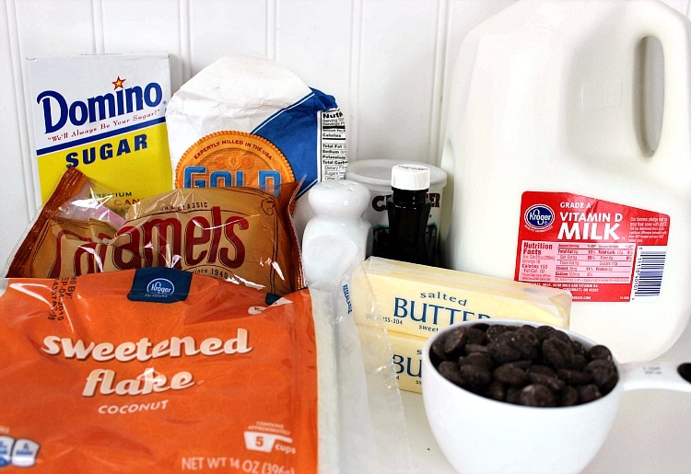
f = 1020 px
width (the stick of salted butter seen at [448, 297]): 3.4 centimeters.
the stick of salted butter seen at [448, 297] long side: 12.9 centimeters.
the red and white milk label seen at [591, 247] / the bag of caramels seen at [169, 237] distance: 26.8 centimeters.
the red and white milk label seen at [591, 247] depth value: 62.4 centimeters.
